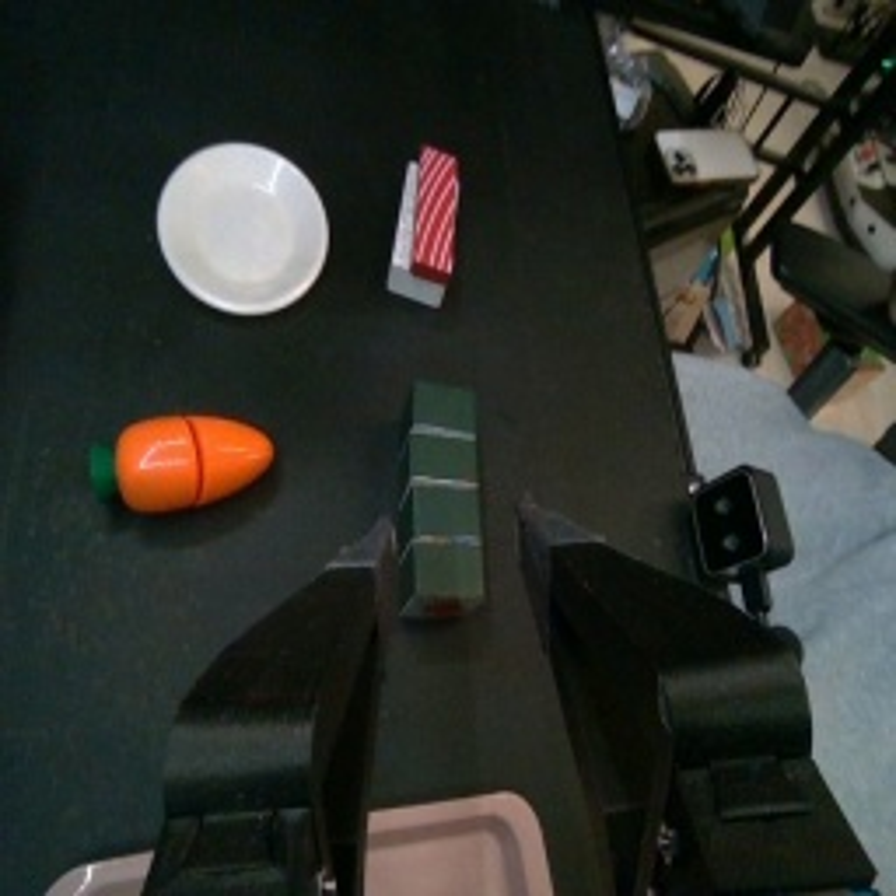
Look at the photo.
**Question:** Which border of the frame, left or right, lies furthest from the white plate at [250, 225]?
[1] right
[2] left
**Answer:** 1

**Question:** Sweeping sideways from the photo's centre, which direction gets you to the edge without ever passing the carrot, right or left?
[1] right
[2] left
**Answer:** 1

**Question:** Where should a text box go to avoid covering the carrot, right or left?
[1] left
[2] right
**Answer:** 2

